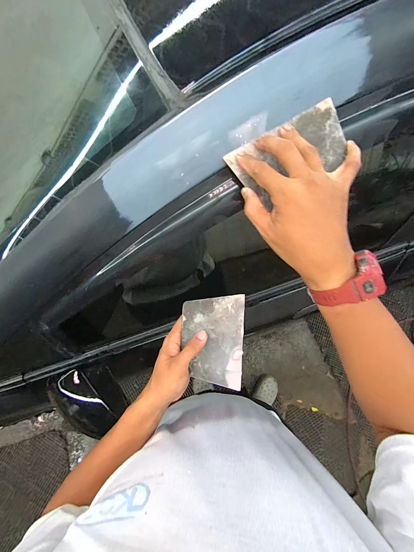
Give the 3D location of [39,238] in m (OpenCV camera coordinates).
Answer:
(-0.245, -0.056, 0.367)

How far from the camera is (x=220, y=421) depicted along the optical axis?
1.324ft

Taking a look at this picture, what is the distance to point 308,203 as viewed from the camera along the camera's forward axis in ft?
0.851

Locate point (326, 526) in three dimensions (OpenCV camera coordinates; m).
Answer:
(0.106, 0.222, 0.222)

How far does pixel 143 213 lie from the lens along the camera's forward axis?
0.346 metres

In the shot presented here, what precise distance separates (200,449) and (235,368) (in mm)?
116

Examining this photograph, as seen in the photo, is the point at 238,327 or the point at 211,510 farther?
the point at 238,327

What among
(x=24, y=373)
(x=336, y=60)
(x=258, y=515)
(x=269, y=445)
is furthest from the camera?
(x=24, y=373)

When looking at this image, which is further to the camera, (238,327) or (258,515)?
(238,327)

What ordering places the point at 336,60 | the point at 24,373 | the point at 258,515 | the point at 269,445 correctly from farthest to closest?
1. the point at 24,373
2. the point at 269,445
3. the point at 336,60
4. the point at 258,515

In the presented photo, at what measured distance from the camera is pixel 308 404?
1391 mm

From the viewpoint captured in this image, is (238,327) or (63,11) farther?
(63,11)

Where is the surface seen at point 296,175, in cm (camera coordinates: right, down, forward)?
(9.6, -10.8, 26.9)

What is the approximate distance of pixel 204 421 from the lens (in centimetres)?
41.1

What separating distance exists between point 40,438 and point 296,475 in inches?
62.90

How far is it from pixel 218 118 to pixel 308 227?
171 millimetres

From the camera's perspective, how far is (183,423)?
1.393ft

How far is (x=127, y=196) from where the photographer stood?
332mm

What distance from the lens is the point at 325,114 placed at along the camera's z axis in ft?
1.010

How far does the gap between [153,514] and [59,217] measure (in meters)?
0.364

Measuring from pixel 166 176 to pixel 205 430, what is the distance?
1.223 feet

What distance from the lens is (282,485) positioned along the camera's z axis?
264mm

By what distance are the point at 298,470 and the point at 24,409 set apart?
0.858 metres
